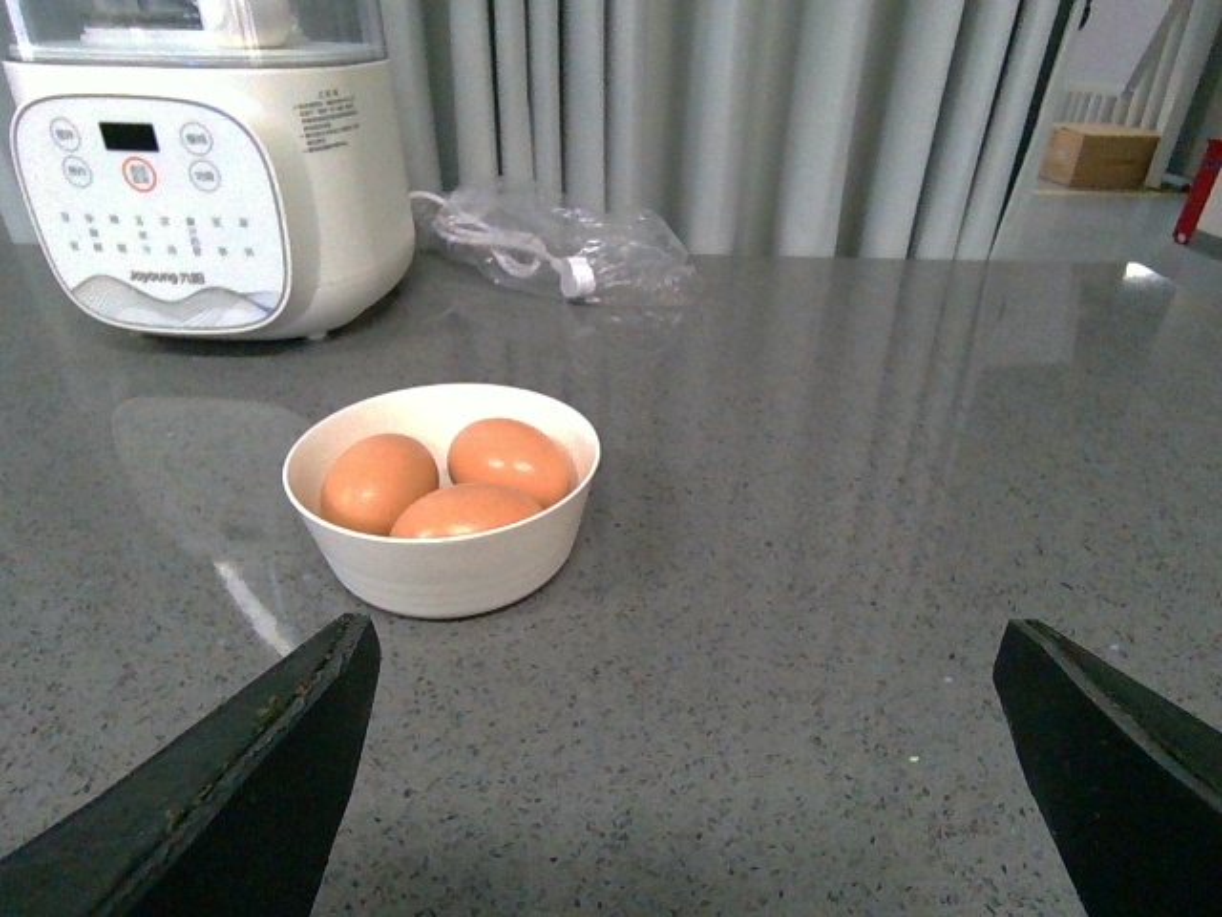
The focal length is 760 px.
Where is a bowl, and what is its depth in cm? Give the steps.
Pixel: (468, 574)
Endpoints: (291, 501), (585, 501)
Apparent size = 585 - 291 = 294 px
Physical size ~ 10.4 cm
Depth = focal length * physical size / apparent size = 760 * 10.4 / 294 = 26.9 cm
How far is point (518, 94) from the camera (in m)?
0.641
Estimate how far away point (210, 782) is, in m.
0.068
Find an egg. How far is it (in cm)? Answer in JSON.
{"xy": [384, 472], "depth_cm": 29.0}
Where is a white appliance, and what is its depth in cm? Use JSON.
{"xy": [210, 144], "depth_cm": 40.7}
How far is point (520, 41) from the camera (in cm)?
61.9
